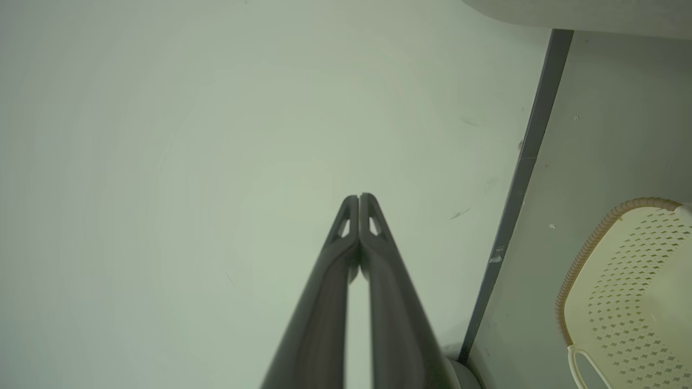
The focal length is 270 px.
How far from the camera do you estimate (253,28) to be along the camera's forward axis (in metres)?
0.428

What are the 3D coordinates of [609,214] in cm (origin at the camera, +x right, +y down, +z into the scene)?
(31.8, 2.5, 31.9)

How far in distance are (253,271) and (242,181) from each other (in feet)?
0.946

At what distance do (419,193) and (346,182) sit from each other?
7.26 inches

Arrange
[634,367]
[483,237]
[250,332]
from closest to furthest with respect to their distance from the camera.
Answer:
[634,367] < [483,237] < [250,332]

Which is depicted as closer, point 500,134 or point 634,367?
point 634,367

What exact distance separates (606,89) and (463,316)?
85.5cm

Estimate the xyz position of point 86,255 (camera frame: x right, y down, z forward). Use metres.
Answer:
(-0.635, 0.150, 0.632)

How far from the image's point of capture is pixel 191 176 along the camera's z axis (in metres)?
0.561

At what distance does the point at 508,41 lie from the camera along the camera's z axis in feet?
1.590

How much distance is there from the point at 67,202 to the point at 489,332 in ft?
4.192

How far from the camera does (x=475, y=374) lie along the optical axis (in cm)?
111.4

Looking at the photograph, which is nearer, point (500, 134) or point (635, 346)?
point (635, 346)

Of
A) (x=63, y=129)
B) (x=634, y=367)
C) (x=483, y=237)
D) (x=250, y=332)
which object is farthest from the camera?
(x=250, y=332)

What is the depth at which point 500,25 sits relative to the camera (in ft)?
1.532

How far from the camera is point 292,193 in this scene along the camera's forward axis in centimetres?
61.9

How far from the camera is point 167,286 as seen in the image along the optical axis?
28.62 inches

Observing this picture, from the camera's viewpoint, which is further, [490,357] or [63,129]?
[490,357]

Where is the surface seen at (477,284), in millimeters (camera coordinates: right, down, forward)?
(435, 306, 903)

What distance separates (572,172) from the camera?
0.537 metres

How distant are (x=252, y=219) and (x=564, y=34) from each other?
0.738 m

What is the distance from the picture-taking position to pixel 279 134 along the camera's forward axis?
0.535 meters

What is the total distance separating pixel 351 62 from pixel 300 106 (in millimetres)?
121
